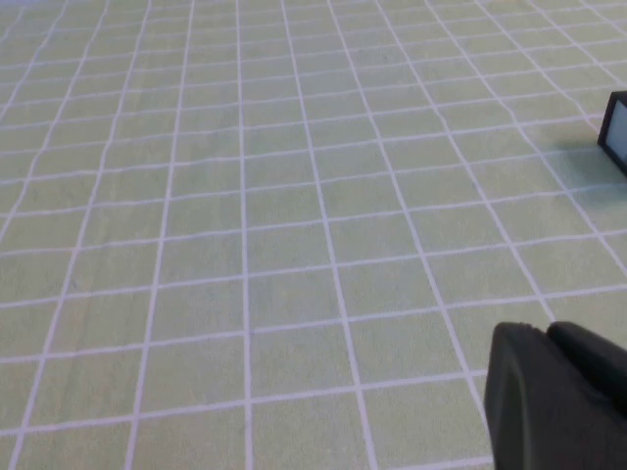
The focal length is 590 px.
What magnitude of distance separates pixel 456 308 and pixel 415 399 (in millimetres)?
60

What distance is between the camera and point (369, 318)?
306mm

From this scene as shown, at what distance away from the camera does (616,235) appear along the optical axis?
0.338 metres

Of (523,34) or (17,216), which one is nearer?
(17,216)

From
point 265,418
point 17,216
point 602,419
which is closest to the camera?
point 602,419

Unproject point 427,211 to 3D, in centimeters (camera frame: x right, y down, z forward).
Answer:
(7.3, -2.0, 36.8)

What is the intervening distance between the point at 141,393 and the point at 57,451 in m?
0.042

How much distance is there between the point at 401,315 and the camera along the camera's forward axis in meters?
0.306

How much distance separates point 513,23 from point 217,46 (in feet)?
0.943

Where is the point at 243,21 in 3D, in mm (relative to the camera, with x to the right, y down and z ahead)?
(-71, -237, 634)

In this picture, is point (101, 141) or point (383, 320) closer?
point (383, 320)

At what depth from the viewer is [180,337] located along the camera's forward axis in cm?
30.5

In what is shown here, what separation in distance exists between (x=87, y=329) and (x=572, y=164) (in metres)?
0.315

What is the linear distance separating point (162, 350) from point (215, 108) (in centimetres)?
25.2

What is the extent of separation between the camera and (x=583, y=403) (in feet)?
0.276

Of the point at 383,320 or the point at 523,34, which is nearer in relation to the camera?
the point at 383,320

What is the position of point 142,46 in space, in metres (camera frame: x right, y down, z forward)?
(-0.168, -0.198, 0.600)

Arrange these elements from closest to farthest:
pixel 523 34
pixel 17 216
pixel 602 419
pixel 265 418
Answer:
pixel 602 419 < pixel 265 418 < pixel 17 216 < pixel 523 34

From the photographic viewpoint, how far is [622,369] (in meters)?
0.089

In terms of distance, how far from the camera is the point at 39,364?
0.976 ft

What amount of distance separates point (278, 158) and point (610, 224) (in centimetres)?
21.8

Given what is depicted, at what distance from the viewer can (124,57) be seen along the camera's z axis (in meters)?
0.581

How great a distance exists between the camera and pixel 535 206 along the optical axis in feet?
1.191
